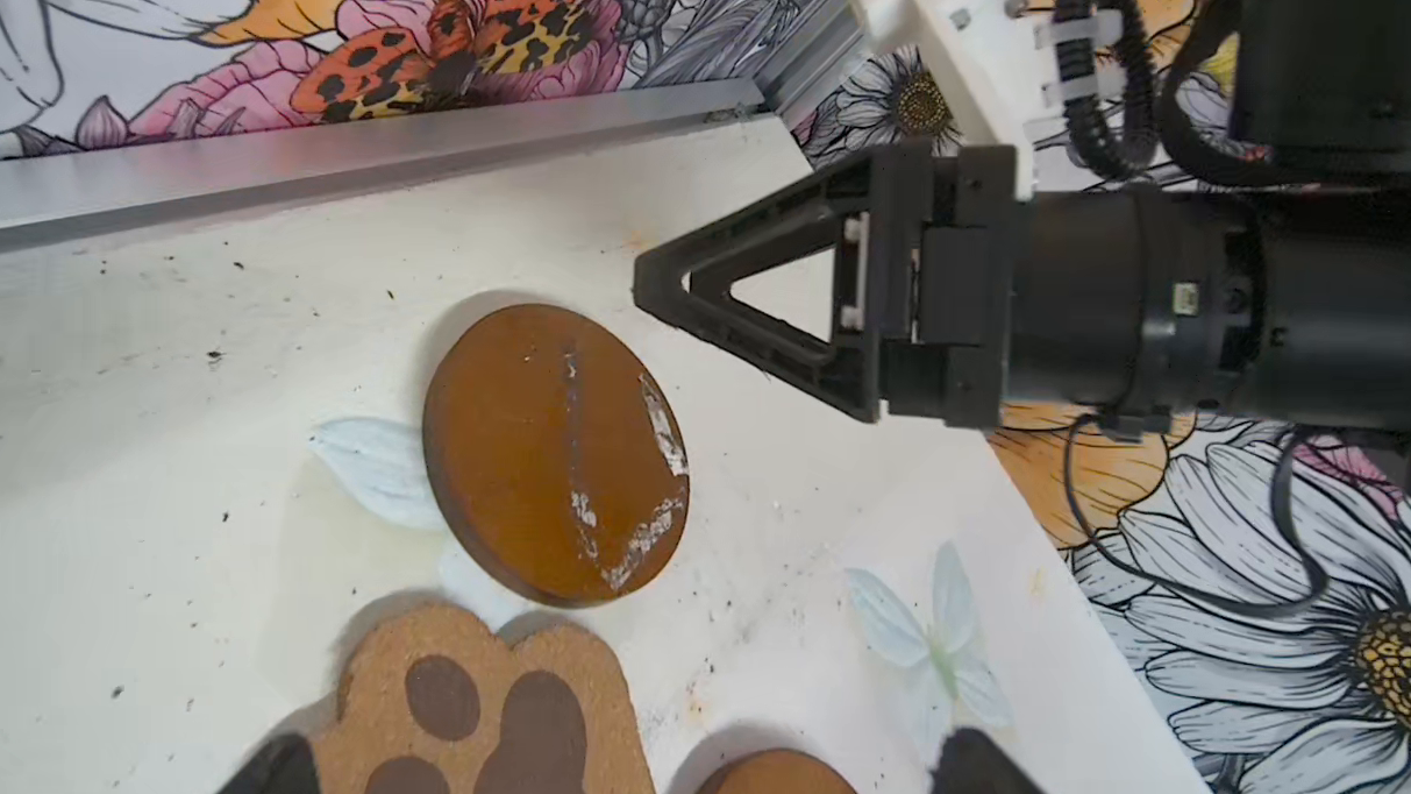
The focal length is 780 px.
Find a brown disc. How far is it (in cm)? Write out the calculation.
Location: (555, 440)
Edge pixels: (493, 312), (614, 597)
Size in pixels = √((614 - 493)² + (597 - 312)²) = 310 px
Actual size ≈ 10.8 cm
Distance from the camera = focal length · actual size / size in pixels = 780 · 10.8 / 310 = 27.2 cm
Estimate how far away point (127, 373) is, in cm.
22.5
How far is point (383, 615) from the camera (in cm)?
23.7
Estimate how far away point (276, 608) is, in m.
0.22
